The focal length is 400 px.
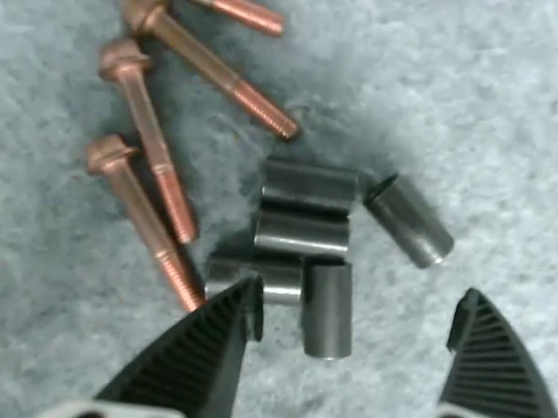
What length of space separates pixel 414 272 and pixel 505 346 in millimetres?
70

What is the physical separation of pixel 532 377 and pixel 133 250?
0.13 meters

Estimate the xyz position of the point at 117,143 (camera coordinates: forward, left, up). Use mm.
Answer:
(142, 55, 23)

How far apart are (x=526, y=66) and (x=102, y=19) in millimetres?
167

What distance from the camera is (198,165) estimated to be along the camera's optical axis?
15.5 centimetres

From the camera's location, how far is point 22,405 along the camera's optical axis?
152 mm

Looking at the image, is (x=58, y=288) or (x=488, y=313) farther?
(x=58, y=288)

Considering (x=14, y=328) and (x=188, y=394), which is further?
(x=14, y=328)

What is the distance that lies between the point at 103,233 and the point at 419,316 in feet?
0.41

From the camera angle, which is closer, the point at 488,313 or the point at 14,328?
the point at 488,313

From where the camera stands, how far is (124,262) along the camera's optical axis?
0.15 metres

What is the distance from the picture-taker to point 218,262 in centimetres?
14.3

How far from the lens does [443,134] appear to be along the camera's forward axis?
0.528 ft

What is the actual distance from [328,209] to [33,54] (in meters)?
0.12

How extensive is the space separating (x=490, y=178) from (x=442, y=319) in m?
0.06

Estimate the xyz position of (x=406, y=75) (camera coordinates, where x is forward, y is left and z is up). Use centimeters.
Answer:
(16.0, -5.1, 5.3)

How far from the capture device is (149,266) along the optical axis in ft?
0.51

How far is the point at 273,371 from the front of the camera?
15.6cm

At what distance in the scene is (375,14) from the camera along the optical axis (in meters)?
0.16

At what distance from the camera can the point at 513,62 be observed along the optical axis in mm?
163

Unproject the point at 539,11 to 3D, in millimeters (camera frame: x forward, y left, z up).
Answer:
(165, -108, 82)
